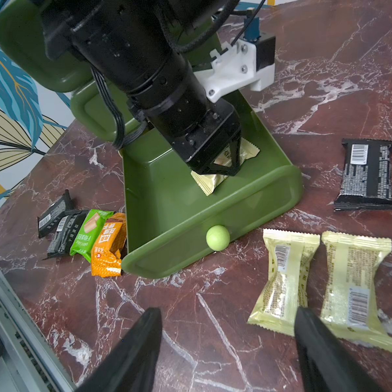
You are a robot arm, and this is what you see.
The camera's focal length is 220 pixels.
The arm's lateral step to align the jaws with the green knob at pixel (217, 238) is 1.0 cm left.
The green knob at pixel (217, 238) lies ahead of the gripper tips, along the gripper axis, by 11.3 cm.
